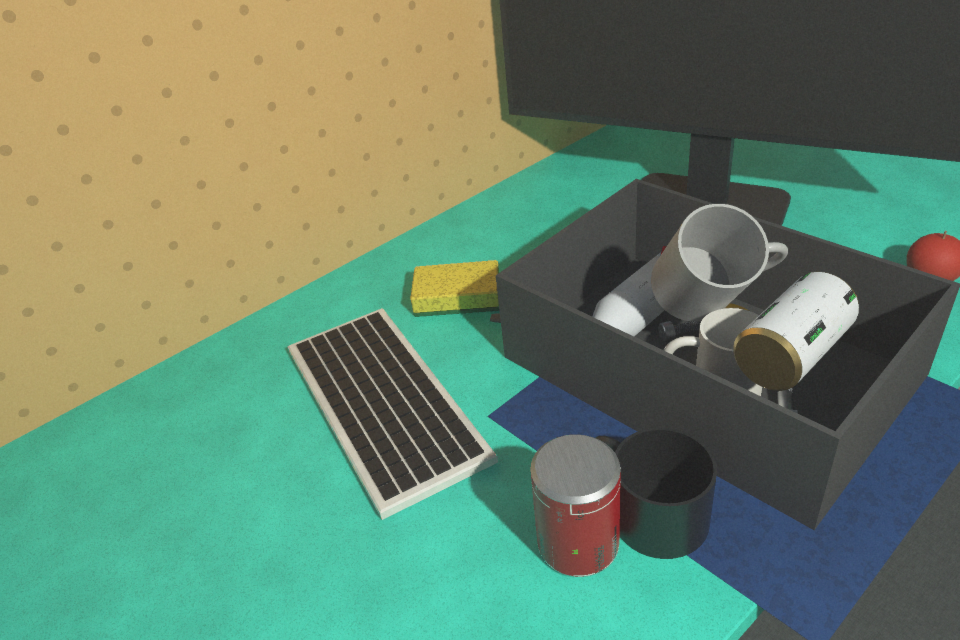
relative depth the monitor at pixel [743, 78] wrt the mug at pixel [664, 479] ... 0.229 m
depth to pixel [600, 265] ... 0.976 m
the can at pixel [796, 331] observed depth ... 0.675 m
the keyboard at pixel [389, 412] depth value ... 0.834 m
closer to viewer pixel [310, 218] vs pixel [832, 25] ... Pixel [832, 25]
